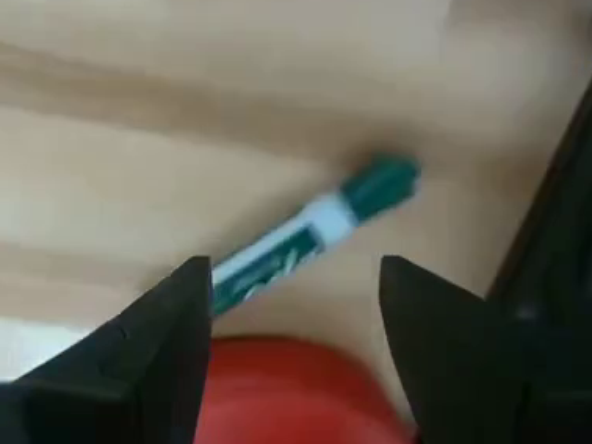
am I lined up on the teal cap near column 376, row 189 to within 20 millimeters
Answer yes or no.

no

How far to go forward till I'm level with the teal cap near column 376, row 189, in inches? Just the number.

3.1

